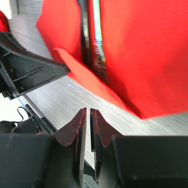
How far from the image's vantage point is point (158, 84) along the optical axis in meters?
0.130

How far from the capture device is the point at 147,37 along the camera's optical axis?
0.402 ft

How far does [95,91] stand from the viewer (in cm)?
18.8

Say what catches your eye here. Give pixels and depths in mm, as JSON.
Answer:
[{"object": "napkin", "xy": [149, 54], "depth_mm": 126}]

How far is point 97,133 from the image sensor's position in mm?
86

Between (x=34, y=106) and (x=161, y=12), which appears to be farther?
(x=34, y=106)

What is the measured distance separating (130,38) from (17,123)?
51.6 centimetres

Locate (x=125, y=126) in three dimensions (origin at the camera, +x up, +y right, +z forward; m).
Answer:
(-0.039, 0.038, 0.185)

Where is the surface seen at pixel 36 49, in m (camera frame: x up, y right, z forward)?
(0.093, -0.119, 0.314)

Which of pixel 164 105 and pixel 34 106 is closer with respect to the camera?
pixel 164 105

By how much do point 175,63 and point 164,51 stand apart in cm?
1.3

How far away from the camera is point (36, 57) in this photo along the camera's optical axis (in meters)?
0.222

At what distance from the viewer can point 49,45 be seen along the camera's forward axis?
26.0 cm

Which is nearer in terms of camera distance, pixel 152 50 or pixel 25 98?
pixel 152 50

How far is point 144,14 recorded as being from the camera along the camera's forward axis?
0.384ft

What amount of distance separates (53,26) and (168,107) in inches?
7.61

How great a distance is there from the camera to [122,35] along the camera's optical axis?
0.456 ft

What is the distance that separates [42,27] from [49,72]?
89 millimetres
